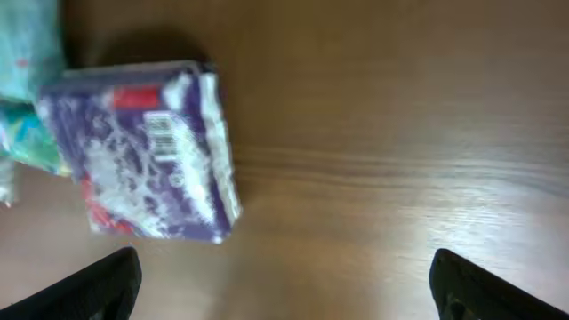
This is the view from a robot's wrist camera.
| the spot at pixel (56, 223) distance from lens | 349 mm |
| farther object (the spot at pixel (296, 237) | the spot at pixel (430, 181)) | The spot at pixel (296, 237) |
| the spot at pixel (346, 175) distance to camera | 232 mm |
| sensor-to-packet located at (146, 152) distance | 199 mm |
